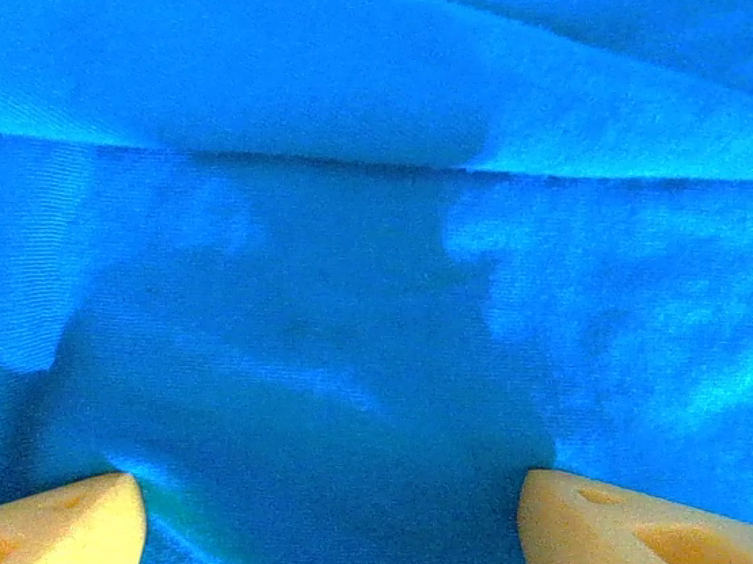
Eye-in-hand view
Measure the gap from the fingertips to the cloth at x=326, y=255. Answer in cm.
My estimate: 4.3 centimeters.

